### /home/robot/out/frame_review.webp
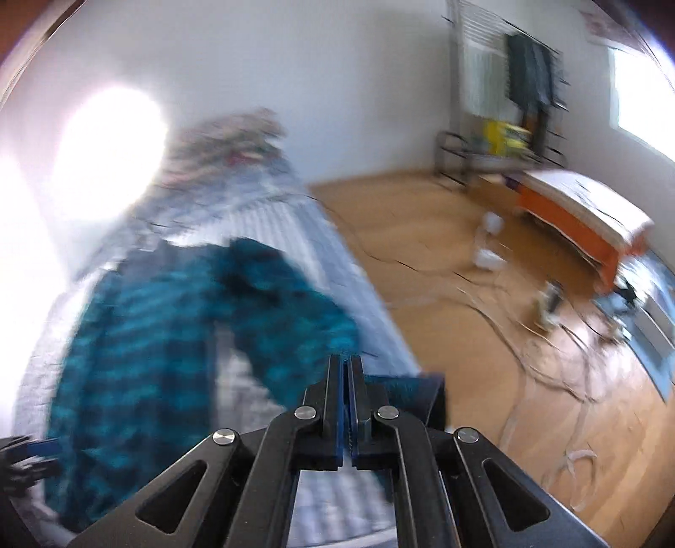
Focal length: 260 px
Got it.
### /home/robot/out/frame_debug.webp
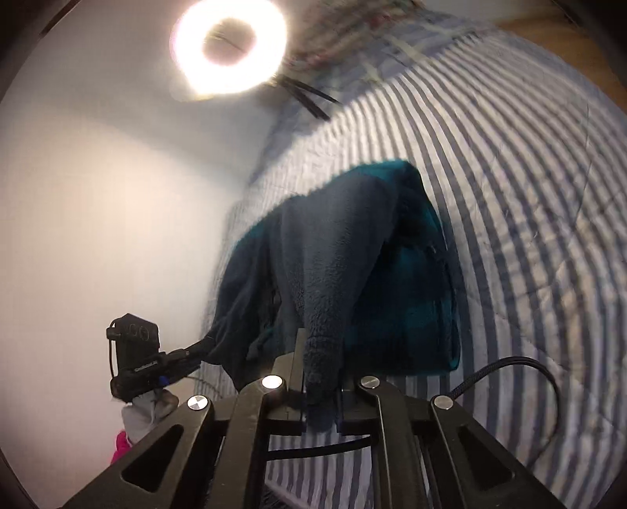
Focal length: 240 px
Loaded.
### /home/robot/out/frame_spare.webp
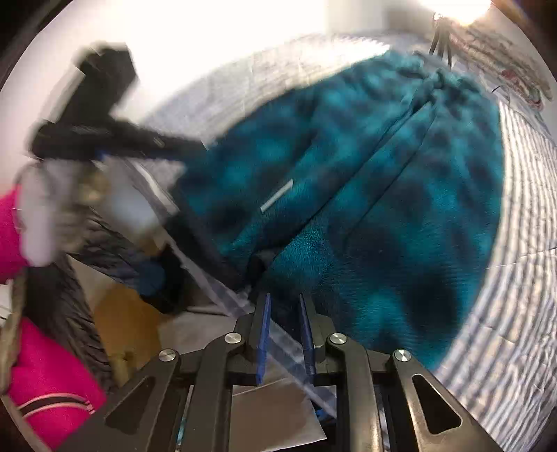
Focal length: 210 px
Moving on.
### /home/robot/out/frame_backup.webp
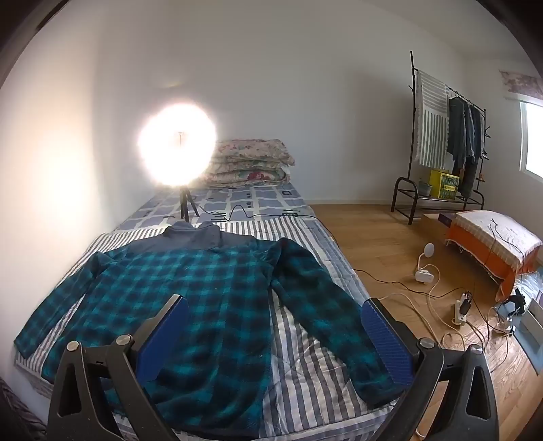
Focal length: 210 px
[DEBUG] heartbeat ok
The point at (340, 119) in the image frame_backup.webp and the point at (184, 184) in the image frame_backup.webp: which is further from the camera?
the point at (340, 119) in the image frame_backup.webp

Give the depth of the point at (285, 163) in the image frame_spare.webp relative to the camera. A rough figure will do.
18 cm

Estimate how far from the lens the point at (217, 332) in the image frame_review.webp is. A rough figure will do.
34 cm

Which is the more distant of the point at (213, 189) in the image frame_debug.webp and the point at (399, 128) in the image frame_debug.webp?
the point at (213, 189) in the image frame_debug.webp

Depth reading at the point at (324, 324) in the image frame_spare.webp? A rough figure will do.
9 cm

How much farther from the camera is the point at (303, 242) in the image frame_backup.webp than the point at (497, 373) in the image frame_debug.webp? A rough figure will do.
60 cm

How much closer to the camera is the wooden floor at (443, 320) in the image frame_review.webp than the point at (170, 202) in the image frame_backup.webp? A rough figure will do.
46 cm

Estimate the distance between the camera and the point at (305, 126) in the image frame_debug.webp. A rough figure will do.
64 cm

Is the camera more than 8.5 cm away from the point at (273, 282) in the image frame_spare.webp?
yes

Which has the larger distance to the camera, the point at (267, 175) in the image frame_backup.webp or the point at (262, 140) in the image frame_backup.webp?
the point at (262, 140) in the image frame_backup.webp

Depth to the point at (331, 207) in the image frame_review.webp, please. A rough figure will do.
140 cm

